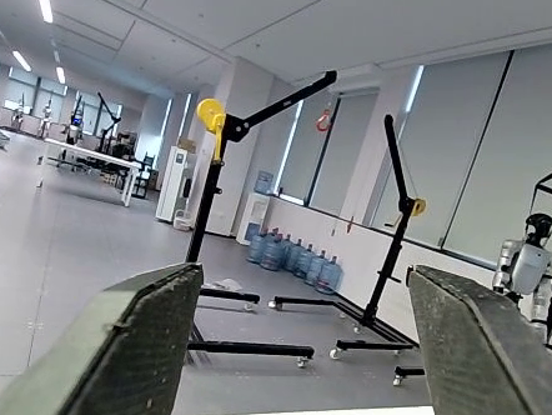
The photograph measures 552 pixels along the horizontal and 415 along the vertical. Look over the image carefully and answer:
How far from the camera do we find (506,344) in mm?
58

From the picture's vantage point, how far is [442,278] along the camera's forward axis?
3.17 inches

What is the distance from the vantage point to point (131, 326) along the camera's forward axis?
0.067m

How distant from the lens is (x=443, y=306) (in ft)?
0.245
